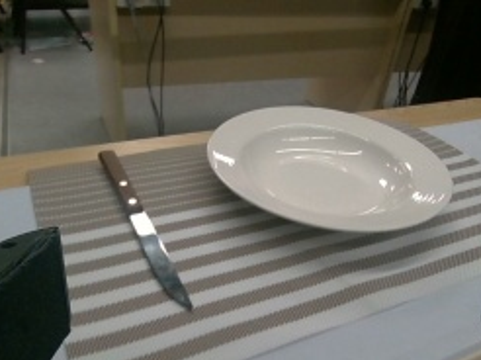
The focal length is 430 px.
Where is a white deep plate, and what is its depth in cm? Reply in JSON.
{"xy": [327, 167], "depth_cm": 41.9}
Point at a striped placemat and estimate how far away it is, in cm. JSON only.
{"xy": [286, 284], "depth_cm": 29.8}
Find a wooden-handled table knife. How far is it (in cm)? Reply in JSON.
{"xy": [145, 231], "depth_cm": 32.7}
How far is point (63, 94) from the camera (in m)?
2.32
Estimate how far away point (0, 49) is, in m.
2.84
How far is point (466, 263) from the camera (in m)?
0.33
